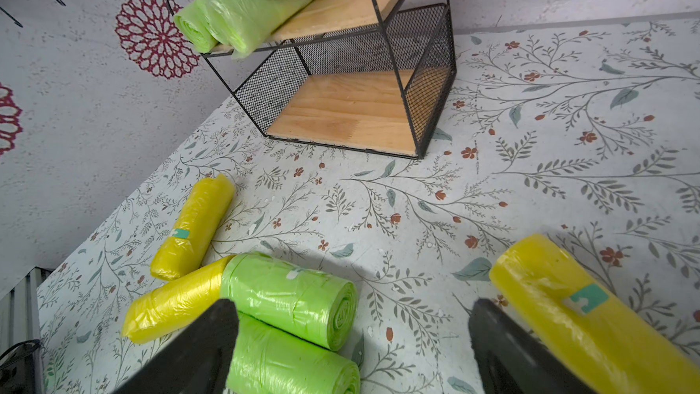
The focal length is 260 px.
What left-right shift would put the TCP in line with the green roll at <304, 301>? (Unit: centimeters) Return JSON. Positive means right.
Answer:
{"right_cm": -4.1}
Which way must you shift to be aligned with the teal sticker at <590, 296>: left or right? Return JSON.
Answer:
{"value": "right"}
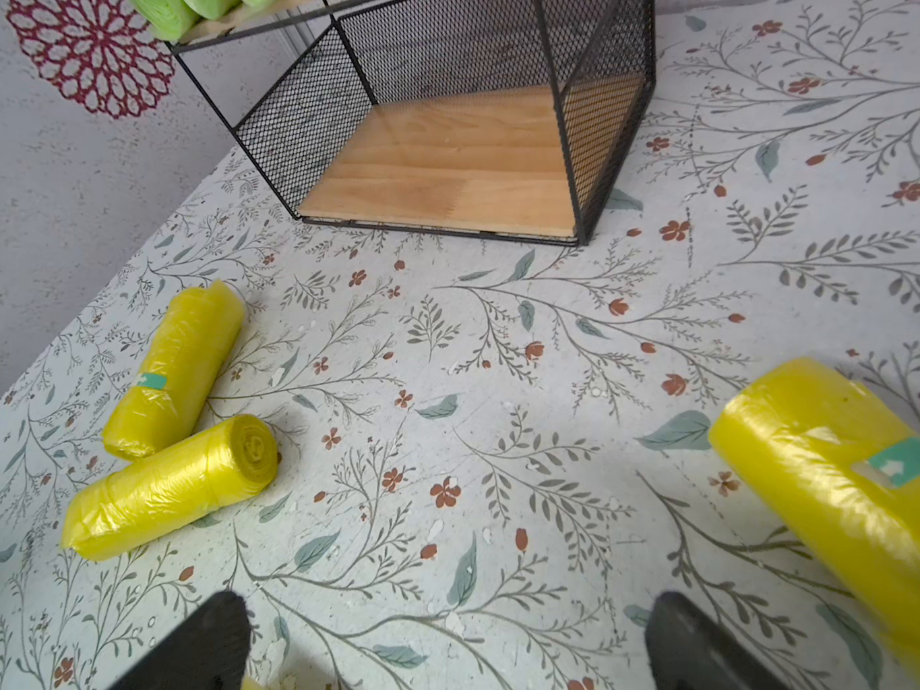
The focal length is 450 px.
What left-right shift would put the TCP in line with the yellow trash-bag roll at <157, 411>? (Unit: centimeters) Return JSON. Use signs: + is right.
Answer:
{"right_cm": -20.8}
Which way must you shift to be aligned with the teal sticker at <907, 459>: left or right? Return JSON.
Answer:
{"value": "right"}
